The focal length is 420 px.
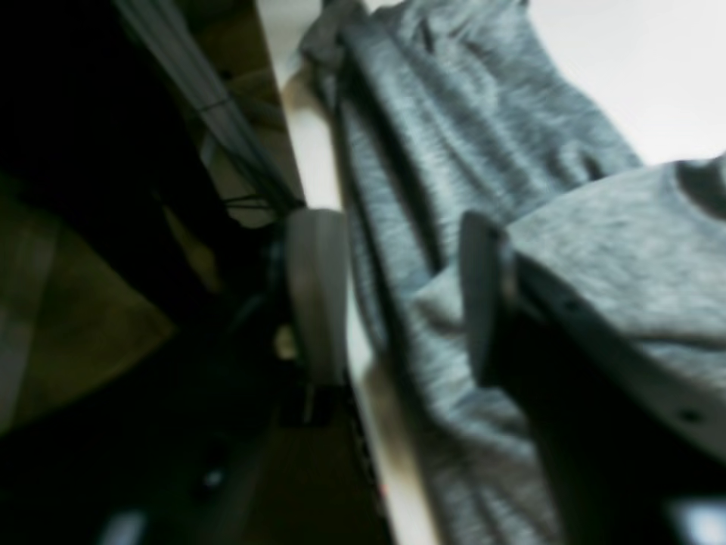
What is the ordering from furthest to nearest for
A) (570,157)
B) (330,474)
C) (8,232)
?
(8,232), (330,474), (570,157)

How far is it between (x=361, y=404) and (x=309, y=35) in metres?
0.289

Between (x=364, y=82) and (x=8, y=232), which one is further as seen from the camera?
(x=8, y=232)

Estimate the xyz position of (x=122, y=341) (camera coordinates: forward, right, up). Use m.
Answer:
(1.339, -0.728, -0.212)

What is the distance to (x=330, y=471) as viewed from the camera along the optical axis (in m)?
0.949

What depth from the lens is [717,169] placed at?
177 millimetres

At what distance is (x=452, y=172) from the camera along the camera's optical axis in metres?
0.224

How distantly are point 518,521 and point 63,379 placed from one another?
5.033ft

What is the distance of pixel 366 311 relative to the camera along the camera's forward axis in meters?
0.195

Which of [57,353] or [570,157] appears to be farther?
[57,353]

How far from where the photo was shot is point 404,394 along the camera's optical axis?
0.168 m

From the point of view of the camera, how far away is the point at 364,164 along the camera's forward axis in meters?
0.242

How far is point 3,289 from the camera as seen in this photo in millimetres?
1329

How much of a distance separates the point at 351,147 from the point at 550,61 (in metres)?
0.134

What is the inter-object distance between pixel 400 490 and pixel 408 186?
5.90 inches

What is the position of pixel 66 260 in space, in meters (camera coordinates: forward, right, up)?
(1.583, -1.054, 0.042)

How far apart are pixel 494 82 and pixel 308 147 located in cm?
12.3

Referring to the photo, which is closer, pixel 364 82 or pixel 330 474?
pixel 364 82

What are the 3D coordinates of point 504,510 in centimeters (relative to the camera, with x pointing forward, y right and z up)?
(13.8, 4.9, -8.2)

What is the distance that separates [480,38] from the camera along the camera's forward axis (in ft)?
0.905

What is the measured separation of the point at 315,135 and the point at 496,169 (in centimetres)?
11.9

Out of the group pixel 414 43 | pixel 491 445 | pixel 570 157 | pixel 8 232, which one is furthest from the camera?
pixel 8 232

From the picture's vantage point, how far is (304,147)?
0.268 metres
